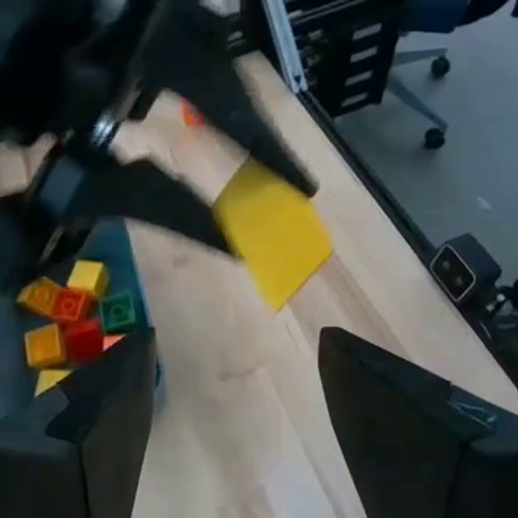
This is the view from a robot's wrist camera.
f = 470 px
Input: find the forward offset of the yellow block from the fingertips along the gripper's pointing direction
Give it in cm.
Output: 5.7 centimetres
Input: how much left or right till im lined up with the yellow block
Give it in cm.
Output: right 1.5 centimetres
Input: Homework: in the wrist camera image, how far above or below the gripper axis is the yellow block? Give it in cm.
Output: up 1.2 centimetres
